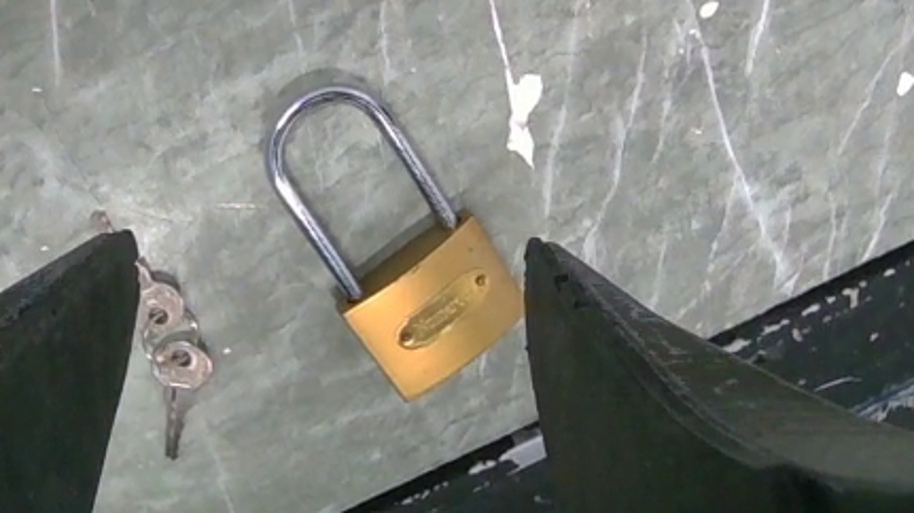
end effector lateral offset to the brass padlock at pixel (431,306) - Right 28 millimeters
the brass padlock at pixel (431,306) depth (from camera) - 315 millimeters
